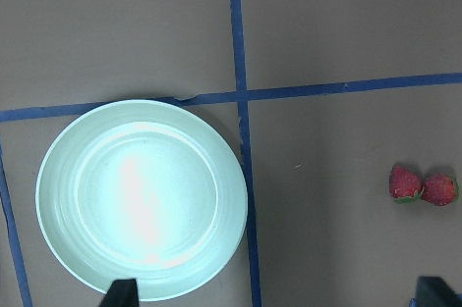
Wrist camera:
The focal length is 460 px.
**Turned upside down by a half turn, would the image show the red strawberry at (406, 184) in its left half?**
Yes

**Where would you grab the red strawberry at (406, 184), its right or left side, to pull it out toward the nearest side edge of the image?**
Right

